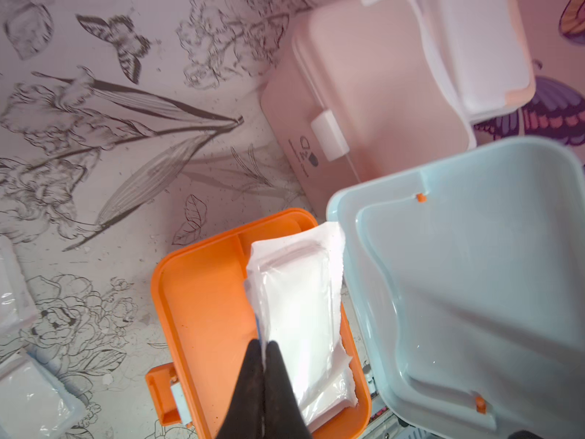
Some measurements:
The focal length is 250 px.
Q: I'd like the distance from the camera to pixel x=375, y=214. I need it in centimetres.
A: approx. 23.9 centimetres
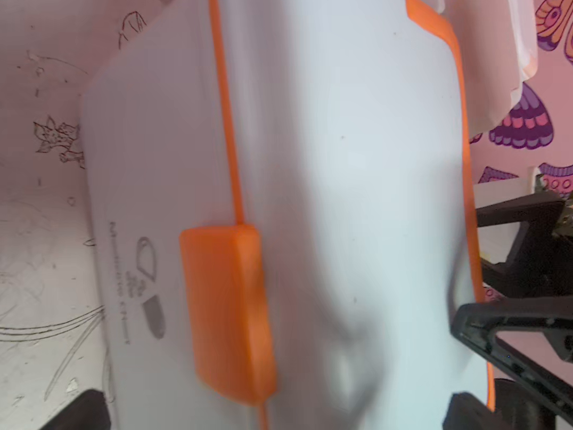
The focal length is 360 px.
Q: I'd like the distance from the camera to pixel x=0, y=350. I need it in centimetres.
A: approx. 16.0 centimetres
